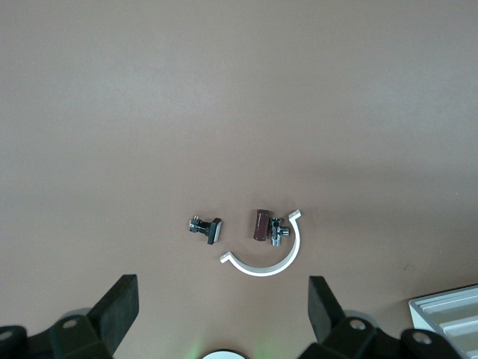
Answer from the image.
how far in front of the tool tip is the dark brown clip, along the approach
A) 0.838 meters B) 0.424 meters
B
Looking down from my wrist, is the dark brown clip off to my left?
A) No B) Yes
A
